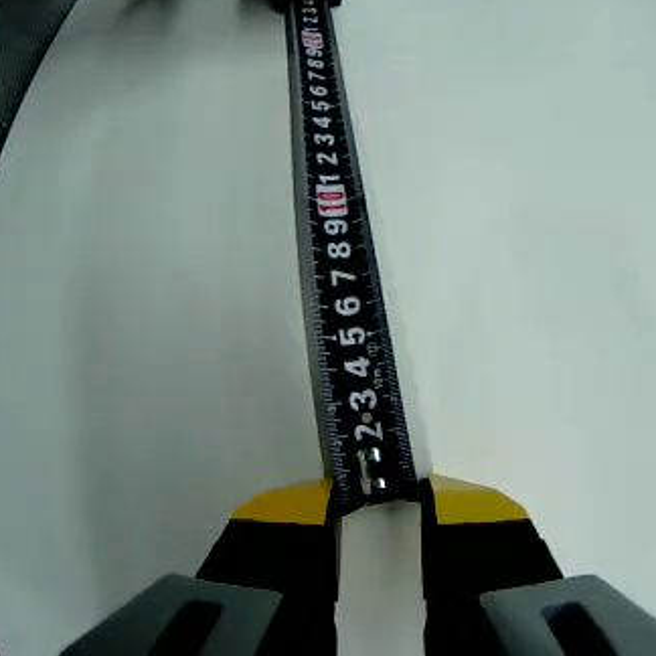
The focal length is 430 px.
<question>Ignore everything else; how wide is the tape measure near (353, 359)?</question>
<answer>2.2 cm.</answer>
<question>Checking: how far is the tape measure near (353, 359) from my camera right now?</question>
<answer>12.6 cm.</answer>
